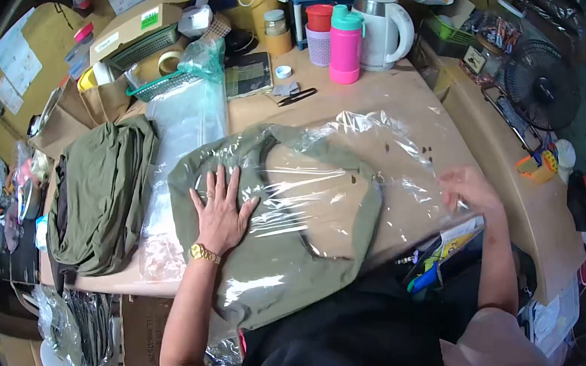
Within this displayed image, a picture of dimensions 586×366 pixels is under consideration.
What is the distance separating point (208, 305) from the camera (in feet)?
1.038

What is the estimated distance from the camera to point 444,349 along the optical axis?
179 mm

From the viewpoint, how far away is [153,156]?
18.49 inches

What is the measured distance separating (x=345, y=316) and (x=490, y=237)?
288 mm

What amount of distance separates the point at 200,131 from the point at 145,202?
20.8 centimetres

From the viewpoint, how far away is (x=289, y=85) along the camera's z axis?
0.543 metres

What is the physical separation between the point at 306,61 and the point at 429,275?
647mm

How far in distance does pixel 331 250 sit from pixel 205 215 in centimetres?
22.7

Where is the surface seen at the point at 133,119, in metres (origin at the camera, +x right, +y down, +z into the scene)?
(-0.447, -0.181, 0.511)

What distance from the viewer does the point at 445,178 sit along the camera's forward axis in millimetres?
344

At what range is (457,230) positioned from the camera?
394 mm

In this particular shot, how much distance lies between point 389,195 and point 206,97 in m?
0.500

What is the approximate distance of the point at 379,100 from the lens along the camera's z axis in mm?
492

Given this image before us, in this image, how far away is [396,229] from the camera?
1.228 feet

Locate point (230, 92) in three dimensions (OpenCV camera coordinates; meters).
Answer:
(-0.165, -0.233, 0.551)

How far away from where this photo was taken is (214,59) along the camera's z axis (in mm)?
513

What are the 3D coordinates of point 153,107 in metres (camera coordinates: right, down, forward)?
(-0.427, -0.231, 0.579)
